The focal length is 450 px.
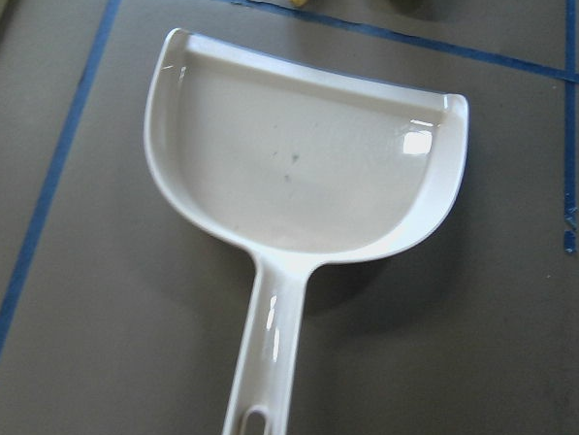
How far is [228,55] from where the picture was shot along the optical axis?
348 mm

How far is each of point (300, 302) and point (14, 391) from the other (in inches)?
7.49

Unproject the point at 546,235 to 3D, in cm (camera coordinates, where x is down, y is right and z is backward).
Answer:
(1.4, 19.9, -35.1)

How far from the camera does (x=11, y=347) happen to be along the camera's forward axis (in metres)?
0.286

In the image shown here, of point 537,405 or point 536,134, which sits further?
point 536,134

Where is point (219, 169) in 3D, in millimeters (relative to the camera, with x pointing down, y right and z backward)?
(-35, -51, -330)

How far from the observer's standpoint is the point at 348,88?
0.357 meters

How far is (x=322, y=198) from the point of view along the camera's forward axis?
1.097 feet

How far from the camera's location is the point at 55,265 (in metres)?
0.301

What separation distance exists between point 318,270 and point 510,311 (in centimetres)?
14.5

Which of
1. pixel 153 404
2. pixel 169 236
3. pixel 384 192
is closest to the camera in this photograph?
pixel 153 404

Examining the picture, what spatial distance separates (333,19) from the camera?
1.233ft

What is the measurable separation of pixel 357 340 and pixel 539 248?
161mm

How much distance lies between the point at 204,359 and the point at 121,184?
0.444 ft

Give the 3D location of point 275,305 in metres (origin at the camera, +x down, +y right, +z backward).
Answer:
(0.049, -0.008, -0.252)

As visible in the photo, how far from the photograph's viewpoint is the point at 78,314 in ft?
0.969

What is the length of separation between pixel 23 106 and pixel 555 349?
42.5 centimetres

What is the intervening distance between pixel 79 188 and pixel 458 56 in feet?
1.048

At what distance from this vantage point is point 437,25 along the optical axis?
0.388 m

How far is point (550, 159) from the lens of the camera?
36.8 cm

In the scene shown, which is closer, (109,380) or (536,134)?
(109,380)

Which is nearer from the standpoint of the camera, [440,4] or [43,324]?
[43,324]

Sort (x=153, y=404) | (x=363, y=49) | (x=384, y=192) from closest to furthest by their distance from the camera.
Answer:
(x=153, y=404)
(x=384, y=192)
(x=363, y=49)
